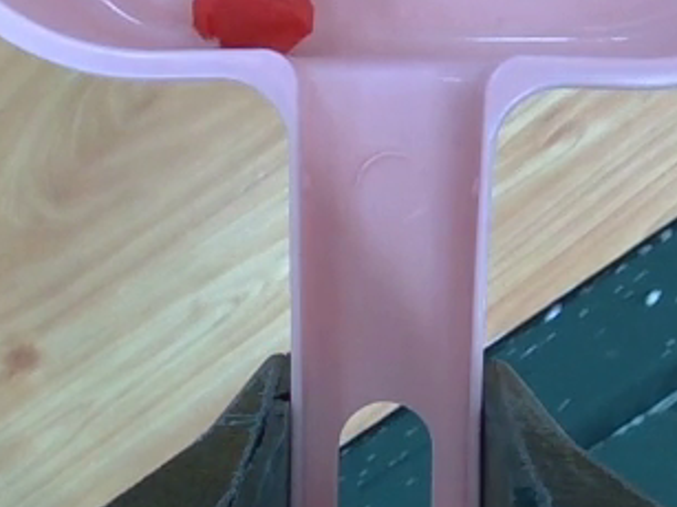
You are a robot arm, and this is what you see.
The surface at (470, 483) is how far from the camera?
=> 5.0 inches
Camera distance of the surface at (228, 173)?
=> 16.3 inches
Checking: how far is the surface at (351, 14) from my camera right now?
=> 5.7 inches
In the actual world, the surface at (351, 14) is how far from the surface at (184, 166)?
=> 10.9 inches
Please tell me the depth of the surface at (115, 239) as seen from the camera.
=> 16.6 inches
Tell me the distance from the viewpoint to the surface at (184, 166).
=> 16.3 inches
